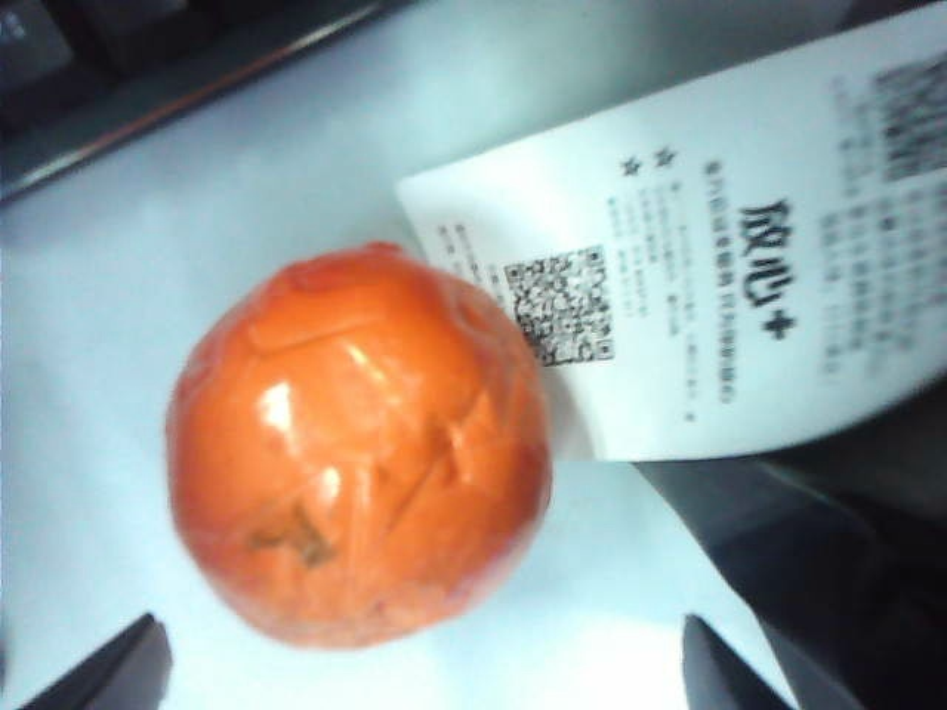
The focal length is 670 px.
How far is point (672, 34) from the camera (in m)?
0.188
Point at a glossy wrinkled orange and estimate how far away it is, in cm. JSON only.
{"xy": [360, 451], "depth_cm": 10.5}
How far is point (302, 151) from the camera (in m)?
0.169
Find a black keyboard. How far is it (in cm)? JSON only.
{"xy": [93, 70], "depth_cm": 13.4}
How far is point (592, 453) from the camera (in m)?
0.183
